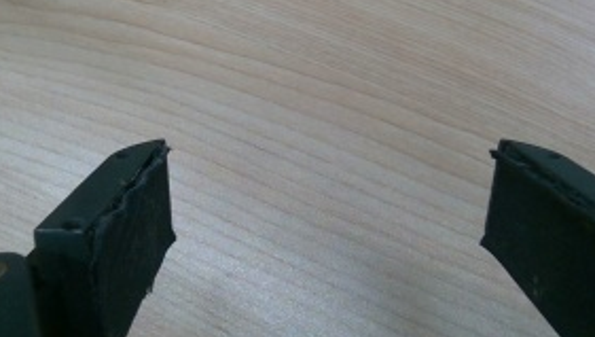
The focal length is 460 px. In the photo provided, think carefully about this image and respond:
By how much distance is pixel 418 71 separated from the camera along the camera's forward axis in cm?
17.4

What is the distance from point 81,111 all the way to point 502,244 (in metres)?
0.141

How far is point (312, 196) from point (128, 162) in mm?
75

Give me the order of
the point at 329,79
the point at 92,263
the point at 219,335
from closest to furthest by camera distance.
the point at 92,263, the point at 219,335, the point at 329,79

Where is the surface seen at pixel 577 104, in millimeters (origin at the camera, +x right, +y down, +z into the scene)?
(102, -23, 168)

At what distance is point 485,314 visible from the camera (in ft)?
0.435

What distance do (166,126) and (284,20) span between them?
0.218ft

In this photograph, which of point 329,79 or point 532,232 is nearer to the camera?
point 532,232

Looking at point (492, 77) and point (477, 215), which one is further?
point (492, 77)

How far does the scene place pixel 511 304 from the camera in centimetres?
13.4

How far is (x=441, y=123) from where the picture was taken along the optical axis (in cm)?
16.3

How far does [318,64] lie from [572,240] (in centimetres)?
11.8

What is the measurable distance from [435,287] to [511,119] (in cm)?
6.9

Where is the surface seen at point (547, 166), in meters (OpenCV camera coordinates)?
(0.043, 0.000, 0.081)

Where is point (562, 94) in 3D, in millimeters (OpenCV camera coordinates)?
(98, -28, 170)

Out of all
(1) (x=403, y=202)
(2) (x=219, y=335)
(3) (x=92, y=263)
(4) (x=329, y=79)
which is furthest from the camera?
(4) (x=329, y=79)

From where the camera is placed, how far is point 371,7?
19.0cm

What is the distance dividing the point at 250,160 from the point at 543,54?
123 mm

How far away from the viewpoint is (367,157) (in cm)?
15.5

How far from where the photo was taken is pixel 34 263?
65 millimetres

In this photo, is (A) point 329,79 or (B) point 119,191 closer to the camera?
(B) point 119,191

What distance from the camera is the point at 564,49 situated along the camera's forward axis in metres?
0.181

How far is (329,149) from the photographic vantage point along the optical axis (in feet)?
0.513
